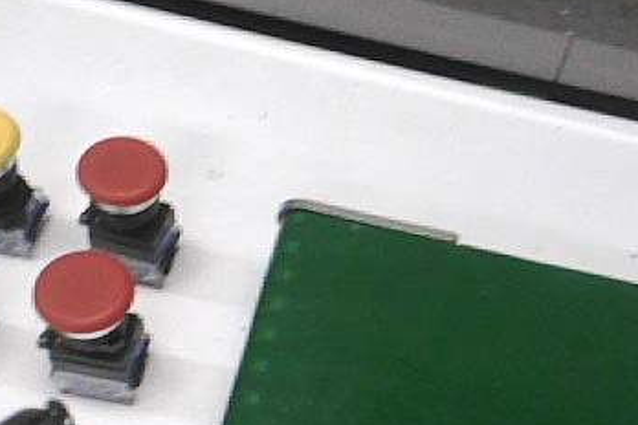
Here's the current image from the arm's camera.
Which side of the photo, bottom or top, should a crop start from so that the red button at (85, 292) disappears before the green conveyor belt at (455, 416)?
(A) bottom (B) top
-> B
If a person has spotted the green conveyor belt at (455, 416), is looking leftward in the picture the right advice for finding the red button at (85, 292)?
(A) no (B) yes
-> B
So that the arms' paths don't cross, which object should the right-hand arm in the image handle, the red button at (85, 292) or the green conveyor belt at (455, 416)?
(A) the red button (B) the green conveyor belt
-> B
